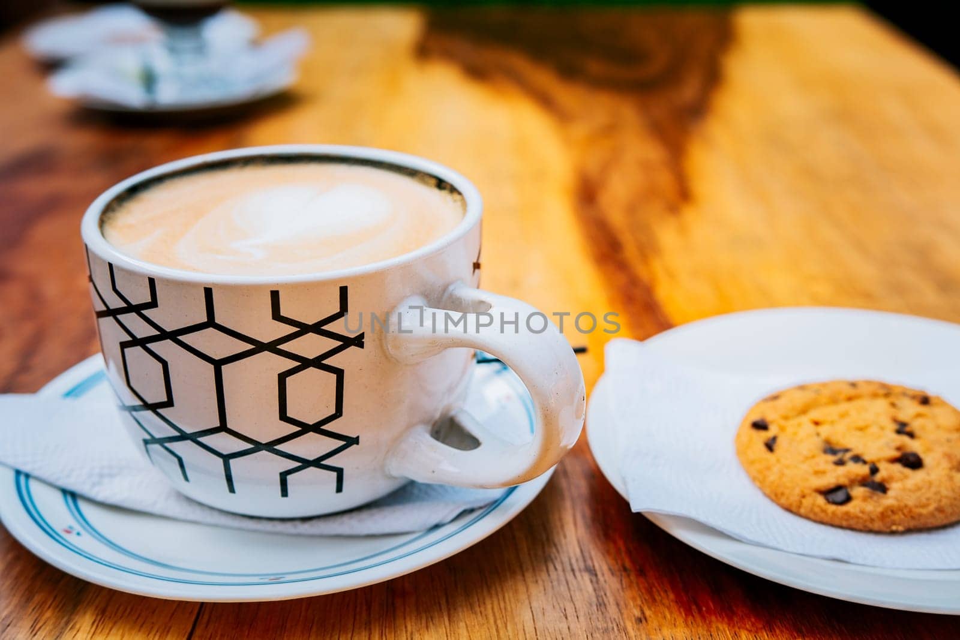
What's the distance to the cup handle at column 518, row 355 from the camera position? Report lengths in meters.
0.26 m
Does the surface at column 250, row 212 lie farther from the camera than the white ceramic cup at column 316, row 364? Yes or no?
yes
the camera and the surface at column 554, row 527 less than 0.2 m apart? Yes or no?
no
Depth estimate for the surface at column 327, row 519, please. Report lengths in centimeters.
30 cm
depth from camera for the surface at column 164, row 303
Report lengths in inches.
11 in
